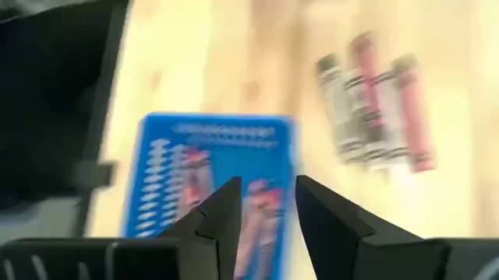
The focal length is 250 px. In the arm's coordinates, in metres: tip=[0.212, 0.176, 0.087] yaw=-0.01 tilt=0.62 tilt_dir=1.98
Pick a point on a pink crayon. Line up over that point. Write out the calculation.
Pink crayon: at (404, 64)
Spot straight below the gripper: (295, 188)
Offset right in the picture ~ 0.089 m
Offset up in the picture ~ 0.097 m
Picture right, in the arm's axes = (cos(yaw), sin(yaw)) = (cos(-0.01), sin(-0.01)) = (1.000, -0.010)
Picture up, in the arm's axes = (-sin(yaw), cos(yaw)) = (0.010, 1.000)
Move = offset right * picture right + offset up * picture up = 0.089 * (1.000, -0.010) + 0.097 * (0.010, 1.000) = (0.090, 0.096) m
New position = tip + move = (0.212, 0.176) + (0.090, 0.096) = (0.302, 0.272) m
Length of the move = sqrt(0.090**2 + 0.096**2) = 0.132 m
Lined up to begin with (within 0.02 m)? 0.132 >= 0.02, so no
